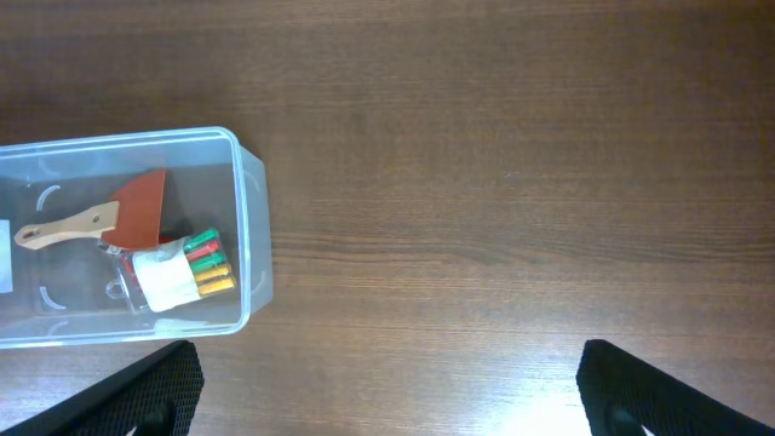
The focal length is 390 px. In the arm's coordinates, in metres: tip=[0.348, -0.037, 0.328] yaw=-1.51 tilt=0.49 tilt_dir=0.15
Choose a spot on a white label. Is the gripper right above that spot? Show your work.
White label: pixel (162, 270)
Going straight down, the gripper lands at: (400, 267)
Gap right in the picture ≈ -0.243 m
Gap up in the picture ≈ -0.002 m
Picture right, in the arm's axes = (cos(yaw), sin(yaw)) = (cos(-1.51), sin(-1.51)) = (0.061, -0.998)
Picture up, in the arm's axes = (-sin(yaw), cos(yaw)) = (0.998, 0.061)
Move = gap right × picture right + gap up × picture up = -0.243 × (0.061, -0.998) + (-0.002) × (0.998, 0.061) = (-0.017, 0.242) m
Target = tip + move = (0.348, -0.037) + (-0.017, 0.242) = (0.331, 0.205) m
Distance to move = √((-0.017)² + 0.242²) = 0.243 m
Lined up (within 0.02 m)? 0.243 ≥ 0.02, so no
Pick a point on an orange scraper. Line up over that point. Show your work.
Orange scraper: pixel (122, 222)
Going straight down, the gripper lands at: (400, 267)
Gap right in the picture ≈ -0.303 m
Gap up in the picture ≈ 0.047 m
Picture right, in the arm's axes = (cos(yaw), sin(yaw)) = (cos(-1.51), sin(-1.51)) = (0.061, -0.998)
Picture up, in the arm's axes = (-sin(yaw), cos(yaw)) = (0.998, 0.061)
Move = gap right × picture right + gap up × picture up = -0.303 × (0.061, -0.998) + 0.047 × (0.998, 0.061) = (0.028, 0.305) m
Target = tip + move = (0.348, -0.037) + (0.028, 0.305) = (0.376, 0.268) m
Distance to move = √(0.028² + 0.305²) = 0.306 m
Already lined up (within 0.02 m)? 0.306 ≥ 0.02, so no
